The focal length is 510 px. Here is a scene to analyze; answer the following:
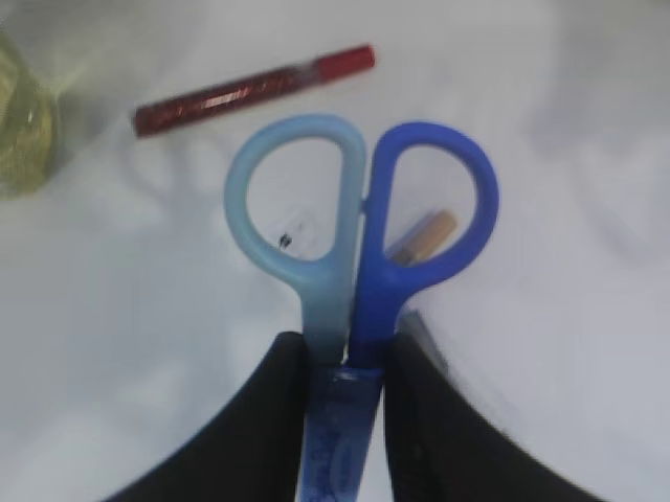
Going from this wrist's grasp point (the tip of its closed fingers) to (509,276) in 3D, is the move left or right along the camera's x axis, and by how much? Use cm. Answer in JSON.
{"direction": "right", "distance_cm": 9.3}

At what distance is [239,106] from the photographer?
0.268 m

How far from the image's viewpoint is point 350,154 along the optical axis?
101 millimetres

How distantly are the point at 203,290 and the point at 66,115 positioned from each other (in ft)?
0.362

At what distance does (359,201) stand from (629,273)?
10.05 inches

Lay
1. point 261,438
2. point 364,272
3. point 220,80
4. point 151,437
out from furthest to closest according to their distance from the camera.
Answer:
point 220,80, point 151,437, point 364,272, point 261,438

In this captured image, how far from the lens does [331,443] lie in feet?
0.384

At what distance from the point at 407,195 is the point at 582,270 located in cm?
10.8

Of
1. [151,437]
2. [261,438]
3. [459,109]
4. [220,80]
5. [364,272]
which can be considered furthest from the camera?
[459,109]

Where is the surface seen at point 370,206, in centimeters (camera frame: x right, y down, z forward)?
(0.7, -0.6, 10.3)

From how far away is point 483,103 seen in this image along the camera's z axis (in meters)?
0.302

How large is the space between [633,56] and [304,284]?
32.0 cm

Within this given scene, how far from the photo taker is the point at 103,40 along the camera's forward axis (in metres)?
0.268

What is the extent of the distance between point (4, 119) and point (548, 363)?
27.8 centimetres

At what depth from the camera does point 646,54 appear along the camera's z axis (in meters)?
0.331

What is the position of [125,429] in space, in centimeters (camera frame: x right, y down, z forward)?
(-9.5, 8.8, 23.3)

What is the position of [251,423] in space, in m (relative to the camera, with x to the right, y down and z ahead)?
(-0.013, 0.029, 0.081)

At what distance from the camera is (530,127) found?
0.999 ft

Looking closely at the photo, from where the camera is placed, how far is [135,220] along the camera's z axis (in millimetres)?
253

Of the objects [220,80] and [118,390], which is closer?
[118,390]

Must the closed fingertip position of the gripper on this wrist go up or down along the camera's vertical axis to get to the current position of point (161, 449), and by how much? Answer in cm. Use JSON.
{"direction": "down", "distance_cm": 6.5}

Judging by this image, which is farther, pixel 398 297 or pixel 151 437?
pixel 151 437

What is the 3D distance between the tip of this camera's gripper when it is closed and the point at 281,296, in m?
0.141

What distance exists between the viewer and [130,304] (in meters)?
0.245

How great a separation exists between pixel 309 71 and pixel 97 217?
0.130 metres

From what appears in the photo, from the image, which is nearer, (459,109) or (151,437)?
(151,437)

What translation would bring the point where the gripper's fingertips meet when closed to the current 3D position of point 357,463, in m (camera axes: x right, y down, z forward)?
(0.003, 0.022, 0.000)
